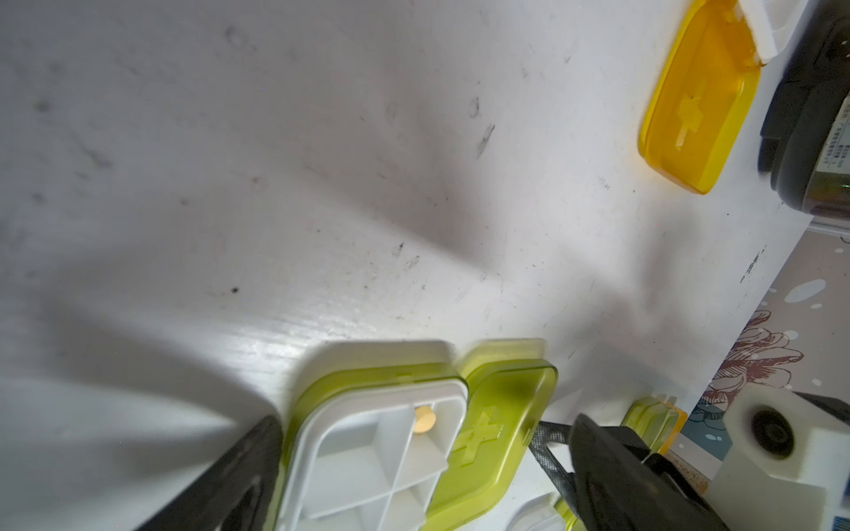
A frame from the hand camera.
In this picture, how far from the camera is the tan pill at (425, 419)? A rough figure will do. -> 0.12 m
